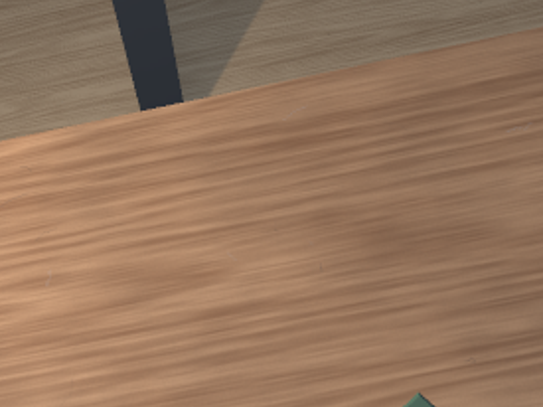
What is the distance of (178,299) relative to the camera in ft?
0.909

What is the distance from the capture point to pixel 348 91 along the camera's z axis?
0.340 meters

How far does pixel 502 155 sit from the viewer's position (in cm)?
31.4

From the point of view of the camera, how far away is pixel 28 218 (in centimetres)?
30.3

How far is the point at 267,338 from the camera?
0.266 metres

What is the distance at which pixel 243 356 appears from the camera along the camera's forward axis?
262 millimetres

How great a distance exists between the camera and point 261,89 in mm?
343
